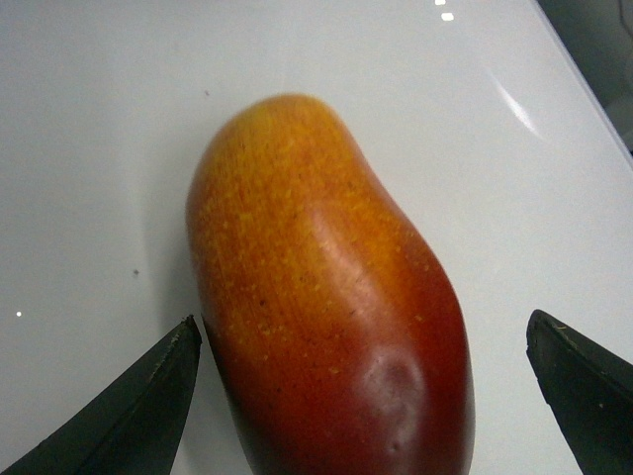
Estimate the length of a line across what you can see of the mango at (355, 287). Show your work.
Actual size ≈ 5.7 cm
Endpoints: (203, 317), (443, 270)
Size in the image = √((443 − 203)² + (317 − 270)²) = 245 px
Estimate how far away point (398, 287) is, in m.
0.08
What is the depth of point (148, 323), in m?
0.12
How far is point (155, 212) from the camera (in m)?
0.13
